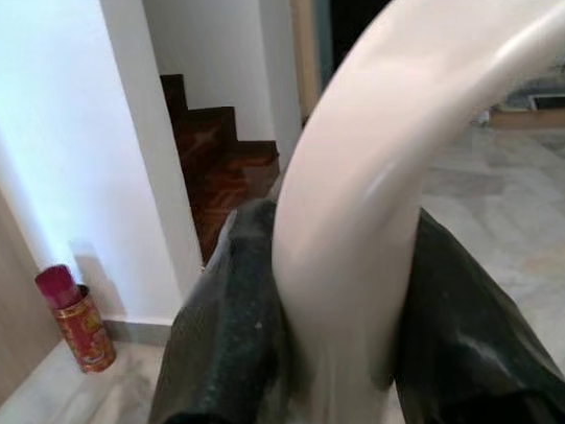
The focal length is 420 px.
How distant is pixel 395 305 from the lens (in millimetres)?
64

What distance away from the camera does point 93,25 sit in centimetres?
78.4

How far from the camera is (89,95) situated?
0.845 meters

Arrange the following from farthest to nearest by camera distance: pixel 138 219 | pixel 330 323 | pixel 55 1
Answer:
pixel 138 219 > pixel 55 1 > pixel 330 323

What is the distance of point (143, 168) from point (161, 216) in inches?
4.66

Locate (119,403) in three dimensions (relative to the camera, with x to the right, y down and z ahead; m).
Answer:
(-0.394, 0.463, 1.002)

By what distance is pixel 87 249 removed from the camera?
1.052 m

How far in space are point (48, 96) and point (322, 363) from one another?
0.972 m

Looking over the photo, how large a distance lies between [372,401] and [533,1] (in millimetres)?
69

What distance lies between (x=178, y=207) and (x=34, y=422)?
0.612 meters

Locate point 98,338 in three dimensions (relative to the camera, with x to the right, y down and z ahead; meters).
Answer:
(-0.474, 0.327, 1.069)

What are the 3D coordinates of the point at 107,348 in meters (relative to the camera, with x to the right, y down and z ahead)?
(-0.466, 0.361, 1.101)

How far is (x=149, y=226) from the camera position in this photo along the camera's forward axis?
966mm

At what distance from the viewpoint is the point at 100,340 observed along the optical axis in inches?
42.43

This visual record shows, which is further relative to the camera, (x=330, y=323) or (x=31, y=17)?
(x=31, y=17)

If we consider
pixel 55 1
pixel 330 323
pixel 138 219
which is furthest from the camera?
pixel 138 219

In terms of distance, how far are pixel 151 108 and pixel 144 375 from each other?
0.672m

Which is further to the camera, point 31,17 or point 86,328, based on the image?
point 86,328

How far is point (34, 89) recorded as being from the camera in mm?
861

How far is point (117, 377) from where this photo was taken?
1.074 metres

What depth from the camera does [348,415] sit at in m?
0.072

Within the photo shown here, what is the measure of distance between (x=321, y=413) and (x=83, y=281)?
3.916 ft

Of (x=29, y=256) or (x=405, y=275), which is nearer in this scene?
(x=405, y=275)
